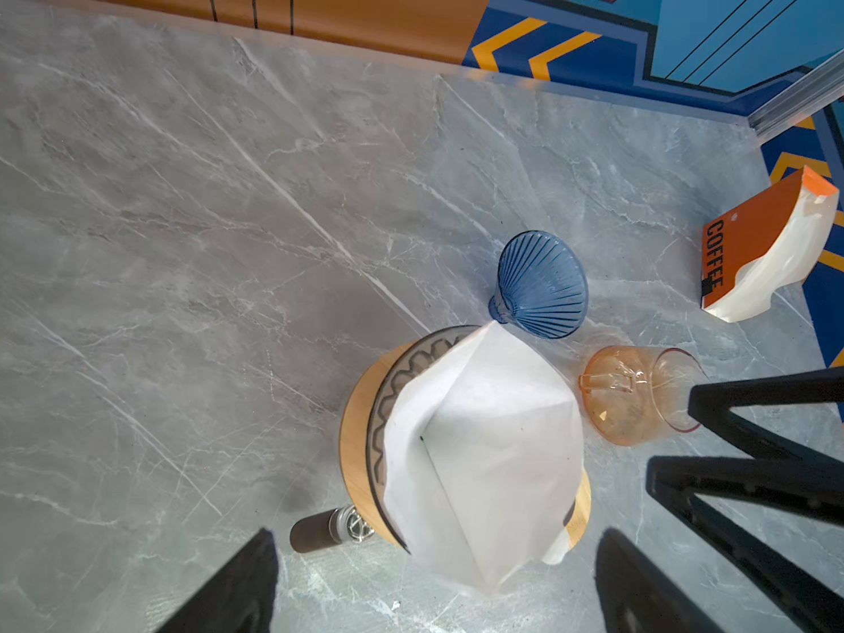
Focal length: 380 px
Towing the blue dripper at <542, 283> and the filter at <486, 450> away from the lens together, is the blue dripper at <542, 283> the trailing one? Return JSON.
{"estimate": "no"}
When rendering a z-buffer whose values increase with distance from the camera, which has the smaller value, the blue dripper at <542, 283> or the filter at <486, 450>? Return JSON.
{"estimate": "the filter"}
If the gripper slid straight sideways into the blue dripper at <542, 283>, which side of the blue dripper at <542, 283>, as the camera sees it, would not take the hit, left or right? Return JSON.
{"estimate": "right"}
